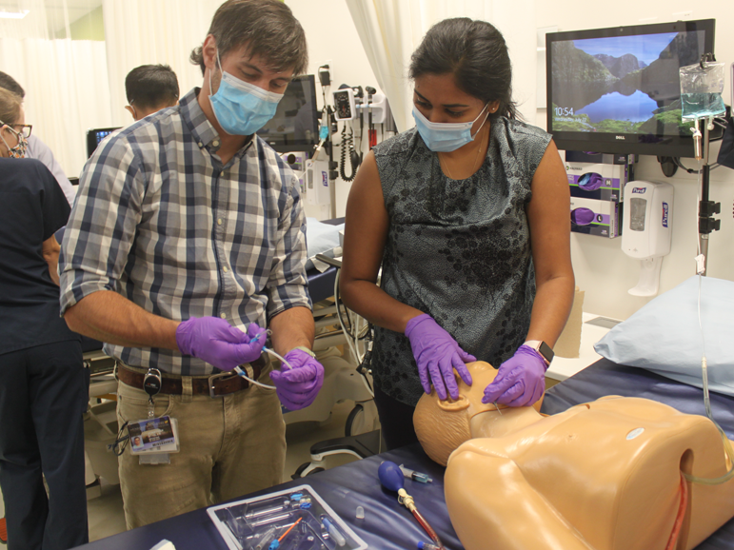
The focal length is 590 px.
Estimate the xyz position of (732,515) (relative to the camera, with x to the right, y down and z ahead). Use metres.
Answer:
(0.65, 0.43, 1.04)

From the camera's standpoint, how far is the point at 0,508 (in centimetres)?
251

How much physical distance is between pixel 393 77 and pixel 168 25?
269 centimetres

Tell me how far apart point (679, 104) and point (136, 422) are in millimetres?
2034

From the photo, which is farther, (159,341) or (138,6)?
(138,6)

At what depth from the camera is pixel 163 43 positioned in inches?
169

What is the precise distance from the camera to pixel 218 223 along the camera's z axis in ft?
3.96

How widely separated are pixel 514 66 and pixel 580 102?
13.8 inches

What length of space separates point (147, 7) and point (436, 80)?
12.2 feet

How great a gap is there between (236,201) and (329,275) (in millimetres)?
1191

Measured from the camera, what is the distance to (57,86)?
4179 millimetres

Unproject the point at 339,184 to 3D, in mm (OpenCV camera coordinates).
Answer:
(-198, -654, 4233)

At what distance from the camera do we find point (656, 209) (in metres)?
2.29

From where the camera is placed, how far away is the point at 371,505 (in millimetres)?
1067

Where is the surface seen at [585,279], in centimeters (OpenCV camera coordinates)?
(101, 2, 271)

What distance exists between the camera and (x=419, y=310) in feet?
4.30

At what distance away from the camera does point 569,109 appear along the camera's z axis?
7.94ft

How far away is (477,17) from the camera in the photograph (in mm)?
2229

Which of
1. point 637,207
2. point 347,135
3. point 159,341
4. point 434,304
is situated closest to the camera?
point 159,341

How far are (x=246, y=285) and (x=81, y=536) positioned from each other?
1350 millimetres

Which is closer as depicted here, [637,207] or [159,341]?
[159,341]

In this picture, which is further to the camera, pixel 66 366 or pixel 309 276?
pixel 309 276

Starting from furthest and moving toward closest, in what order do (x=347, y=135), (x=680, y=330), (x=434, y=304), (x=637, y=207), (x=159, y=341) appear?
(x=347, y=135) → (x=637, y=207) → (x=680, y=330) → (x=434, y=304) → (x=159, y=341)
